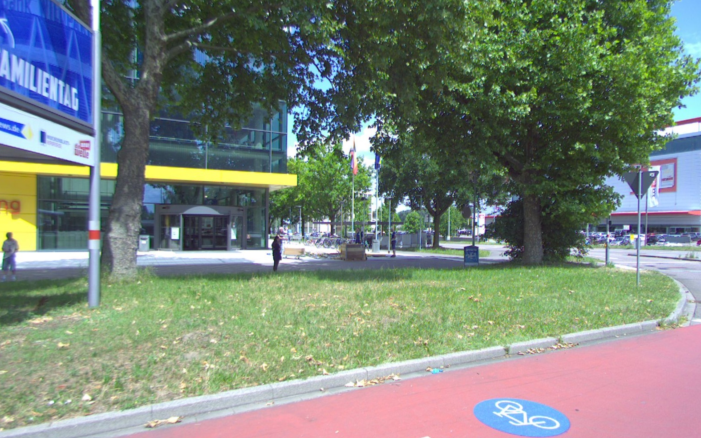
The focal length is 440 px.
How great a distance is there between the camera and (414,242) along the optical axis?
4430cm

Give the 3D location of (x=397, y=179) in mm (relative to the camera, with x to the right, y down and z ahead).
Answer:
(3904, -3133, 36435)

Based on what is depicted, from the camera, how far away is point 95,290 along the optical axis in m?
9.13

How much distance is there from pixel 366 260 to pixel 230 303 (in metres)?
17.8

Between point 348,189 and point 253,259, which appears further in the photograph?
point 348,189

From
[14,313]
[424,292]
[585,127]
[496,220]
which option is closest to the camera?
[14,313]

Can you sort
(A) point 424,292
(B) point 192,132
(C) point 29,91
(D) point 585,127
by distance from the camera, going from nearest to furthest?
(C) point 29,91 < (A) point 424,292 < (D) point 585,127 < (B) point 192,132

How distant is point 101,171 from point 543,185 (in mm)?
14126

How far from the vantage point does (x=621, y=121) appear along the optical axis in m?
14.8

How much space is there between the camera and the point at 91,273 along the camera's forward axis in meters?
10.5

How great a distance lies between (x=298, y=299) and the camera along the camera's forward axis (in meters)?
7.99

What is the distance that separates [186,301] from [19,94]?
3.73 m

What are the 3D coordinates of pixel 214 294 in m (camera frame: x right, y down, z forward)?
(-2.55, 1.37, 8.32)

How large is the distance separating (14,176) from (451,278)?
86.2ft

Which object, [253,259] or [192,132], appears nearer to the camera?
[192,132]

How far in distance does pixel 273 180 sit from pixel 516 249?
55.5 ft

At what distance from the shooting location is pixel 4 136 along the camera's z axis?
17.2 ft

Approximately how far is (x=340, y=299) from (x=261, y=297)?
4.84 feet

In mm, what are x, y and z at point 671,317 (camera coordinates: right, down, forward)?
(5297, 1567, 7137)

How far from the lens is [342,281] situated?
10.5m

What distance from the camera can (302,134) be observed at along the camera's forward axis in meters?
14.0

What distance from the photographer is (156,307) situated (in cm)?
727
